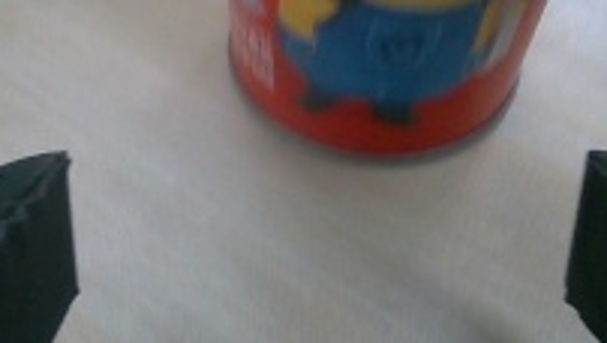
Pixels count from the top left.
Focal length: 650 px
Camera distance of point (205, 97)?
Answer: 15.4cm
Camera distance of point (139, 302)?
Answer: 12.6cm
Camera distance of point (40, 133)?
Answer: 14.6cm
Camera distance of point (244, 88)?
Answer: 15.6cm
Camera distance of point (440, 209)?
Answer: 14.0cm
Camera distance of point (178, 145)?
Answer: 14.6cm
